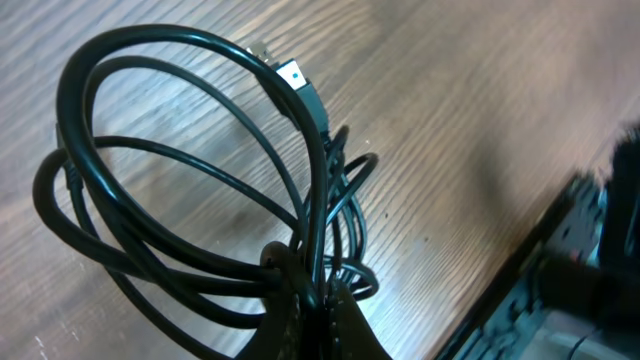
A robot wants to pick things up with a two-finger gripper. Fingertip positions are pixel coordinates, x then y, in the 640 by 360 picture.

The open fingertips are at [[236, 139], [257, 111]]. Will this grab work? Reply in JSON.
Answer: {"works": true}

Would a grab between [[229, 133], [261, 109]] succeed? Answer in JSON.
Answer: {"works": true}

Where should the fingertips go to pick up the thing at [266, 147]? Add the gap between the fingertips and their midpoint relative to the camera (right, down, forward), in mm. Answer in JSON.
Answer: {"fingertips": [[213, 143], [253, 79]], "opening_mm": 60, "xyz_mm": [-68, -54, 254]}

